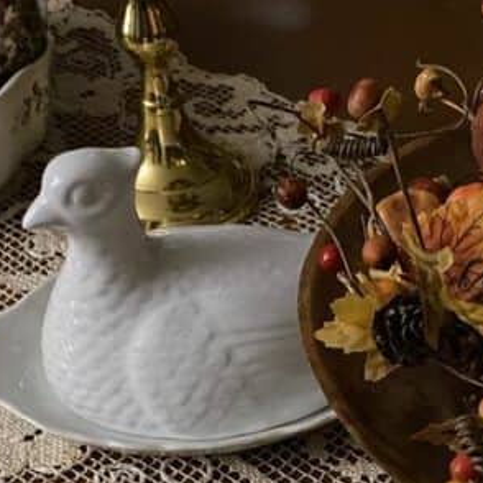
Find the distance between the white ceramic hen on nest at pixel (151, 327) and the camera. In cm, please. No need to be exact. It's about 71 cm away.
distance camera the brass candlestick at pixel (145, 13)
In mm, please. I'd say 795 mm.
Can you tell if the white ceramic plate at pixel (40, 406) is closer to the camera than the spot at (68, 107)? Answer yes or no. Yes
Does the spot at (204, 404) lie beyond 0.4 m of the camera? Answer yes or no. Yes
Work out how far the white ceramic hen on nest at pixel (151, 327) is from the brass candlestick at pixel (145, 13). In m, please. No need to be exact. Looks like 0.15 m.
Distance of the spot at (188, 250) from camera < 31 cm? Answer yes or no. No
